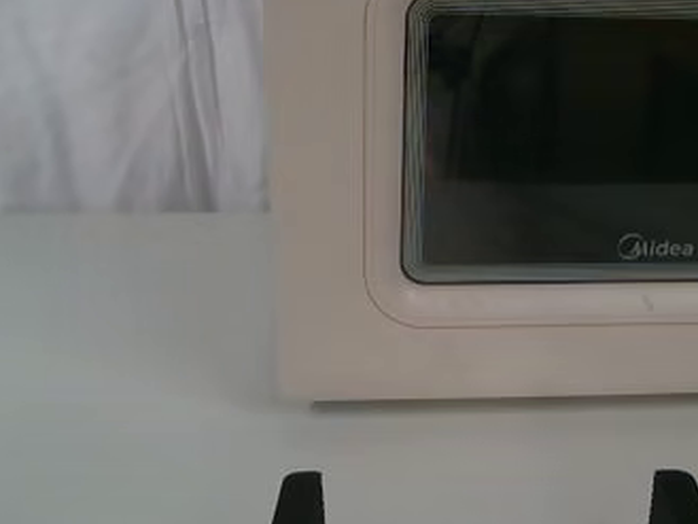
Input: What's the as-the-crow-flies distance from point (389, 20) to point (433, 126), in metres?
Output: 0.047
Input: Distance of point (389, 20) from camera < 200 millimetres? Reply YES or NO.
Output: NO
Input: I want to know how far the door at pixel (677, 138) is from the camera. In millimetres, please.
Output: 335
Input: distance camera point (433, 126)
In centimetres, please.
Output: 33.0
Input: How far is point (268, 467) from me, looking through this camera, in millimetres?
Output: 375
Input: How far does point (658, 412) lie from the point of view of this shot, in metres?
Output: 0.391
